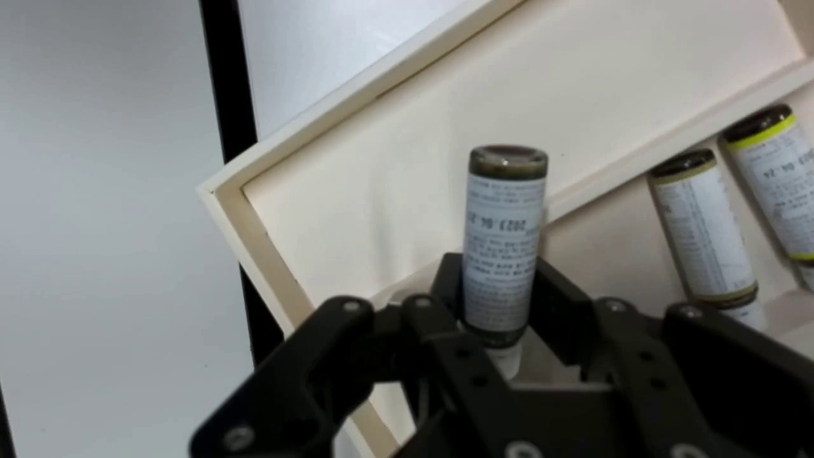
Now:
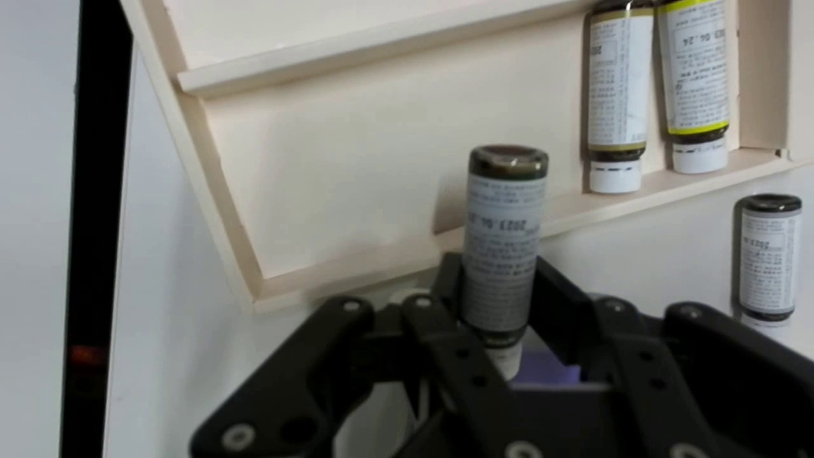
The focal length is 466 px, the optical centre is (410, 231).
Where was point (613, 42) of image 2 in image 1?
[680, 201]
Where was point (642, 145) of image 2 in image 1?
[751, 287]
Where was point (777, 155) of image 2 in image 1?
out of view
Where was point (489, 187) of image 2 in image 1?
moved
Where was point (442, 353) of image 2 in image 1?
on the gripper
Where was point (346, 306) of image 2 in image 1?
on the gripper
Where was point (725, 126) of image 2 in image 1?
out of view
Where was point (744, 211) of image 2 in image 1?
out of view
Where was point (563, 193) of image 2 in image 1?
hidden
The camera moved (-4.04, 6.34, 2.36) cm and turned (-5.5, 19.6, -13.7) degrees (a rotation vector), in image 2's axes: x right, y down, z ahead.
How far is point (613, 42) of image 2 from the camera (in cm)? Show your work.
In image 1: (680, 201)
Lens distortion: small
Corrected for the turn = (680, 201) rotated by (5.5, -19.6, 13.7) degrees = (503, 202)
Parallax in y = 202 - 42 = 160 px
Pixels from centre = 202 - 231 = -29 px
Depth = (focal length * move down - pixels from centre * move ahead) / parallax = (466 * 6.34 - (-29) * 2.36) / 160 = (2954.44 - (-68.44)) / 160 = 3022.88 / 160 = 18.9 cm
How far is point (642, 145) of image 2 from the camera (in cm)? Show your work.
In image 1: (751, 287)
Lens distortion: small
Corrected for the turn = (751, 287) rotated by (5.5, -19.6, 13.7) degrees = (534, 286)
Parallax in y = 286 - 145 = 141 px
Pixels from centre = 286 - 231 = 55 px
Depth = (focal length * move down - pixels from centre * move ahead) / parallax = (466 * 6.34 - 55 * 2.36) / 141 = (2954.44 - 129.8) / 141 = 2824.64 / 141 = 20.0 cm
